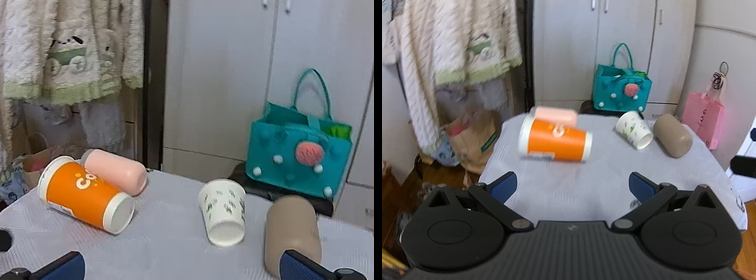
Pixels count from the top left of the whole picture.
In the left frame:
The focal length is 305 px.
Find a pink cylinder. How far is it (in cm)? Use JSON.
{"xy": [115, 171], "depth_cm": 49.7}
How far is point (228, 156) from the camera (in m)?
1.09
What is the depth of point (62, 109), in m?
1.30
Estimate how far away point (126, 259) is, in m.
0.39
